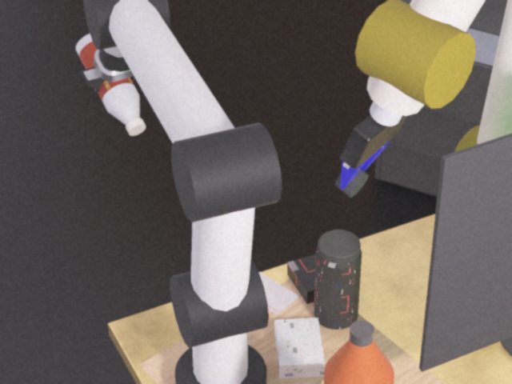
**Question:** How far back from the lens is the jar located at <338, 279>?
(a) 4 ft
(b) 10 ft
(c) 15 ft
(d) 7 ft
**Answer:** d

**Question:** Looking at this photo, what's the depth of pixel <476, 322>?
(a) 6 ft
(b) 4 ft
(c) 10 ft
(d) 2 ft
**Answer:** a

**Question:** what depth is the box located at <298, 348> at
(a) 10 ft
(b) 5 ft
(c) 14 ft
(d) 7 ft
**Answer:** d

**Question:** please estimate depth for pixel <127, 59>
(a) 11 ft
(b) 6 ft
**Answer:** b

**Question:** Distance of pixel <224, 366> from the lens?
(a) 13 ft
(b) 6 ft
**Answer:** b

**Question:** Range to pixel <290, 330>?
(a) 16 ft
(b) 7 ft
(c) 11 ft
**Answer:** b

